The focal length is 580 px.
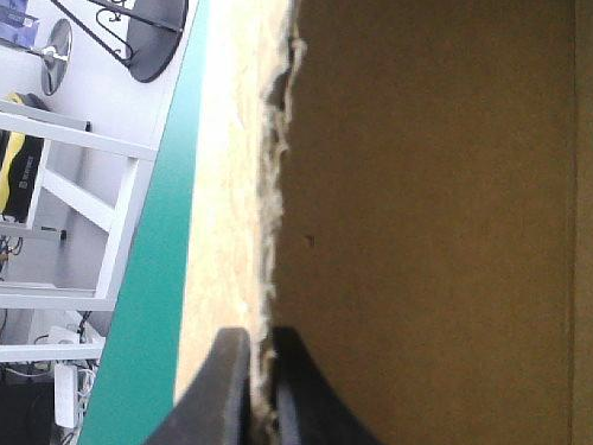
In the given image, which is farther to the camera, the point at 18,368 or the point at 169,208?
the point at 18,368

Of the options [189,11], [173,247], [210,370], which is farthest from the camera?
[189,11]

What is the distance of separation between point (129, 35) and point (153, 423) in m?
2.20

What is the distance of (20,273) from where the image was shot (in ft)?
10.60

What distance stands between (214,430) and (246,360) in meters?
0.02

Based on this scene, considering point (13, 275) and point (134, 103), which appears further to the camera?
point (13, 275)

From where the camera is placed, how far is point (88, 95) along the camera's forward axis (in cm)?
271.4

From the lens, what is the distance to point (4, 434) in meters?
2.14

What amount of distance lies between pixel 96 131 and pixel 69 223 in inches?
20.59

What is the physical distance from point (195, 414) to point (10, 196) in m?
3.01

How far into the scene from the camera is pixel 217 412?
8.4cm

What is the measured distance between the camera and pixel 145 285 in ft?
1.83

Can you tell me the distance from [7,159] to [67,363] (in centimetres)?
107.3

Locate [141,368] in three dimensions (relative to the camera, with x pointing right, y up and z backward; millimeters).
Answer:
(-144, -136, -542)

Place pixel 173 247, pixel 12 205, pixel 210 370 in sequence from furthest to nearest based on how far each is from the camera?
pixel 12 205 > pixel 173 247 > pixel 210 370

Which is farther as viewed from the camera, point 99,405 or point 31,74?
point 31,74

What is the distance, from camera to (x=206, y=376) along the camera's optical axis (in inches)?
3.70

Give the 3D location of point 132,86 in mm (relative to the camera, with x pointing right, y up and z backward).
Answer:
(-679, 565, -2387)

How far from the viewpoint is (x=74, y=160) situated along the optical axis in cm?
265.0

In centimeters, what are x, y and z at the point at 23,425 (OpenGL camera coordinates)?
(-103.5, -76.9, -218.8)

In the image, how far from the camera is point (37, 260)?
307.5 cm

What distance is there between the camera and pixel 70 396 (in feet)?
7.28

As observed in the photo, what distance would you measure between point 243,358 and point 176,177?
0.46 metres
